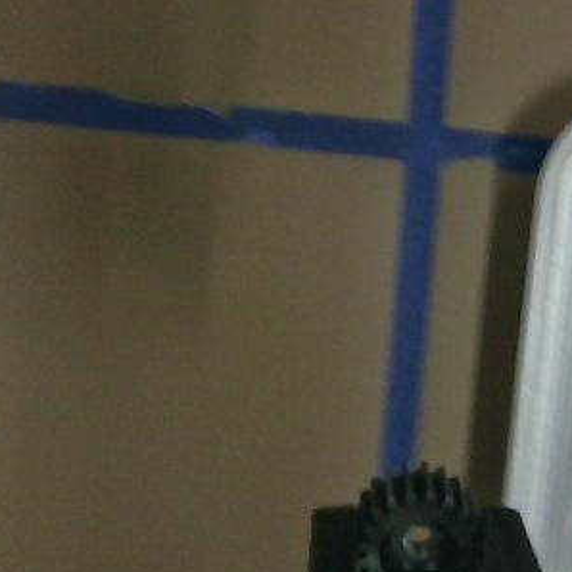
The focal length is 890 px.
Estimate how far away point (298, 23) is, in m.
0.23
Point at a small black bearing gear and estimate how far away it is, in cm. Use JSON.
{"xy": [417, 555], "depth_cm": 15.2}
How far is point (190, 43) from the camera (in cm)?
23.2
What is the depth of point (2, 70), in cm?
23.3
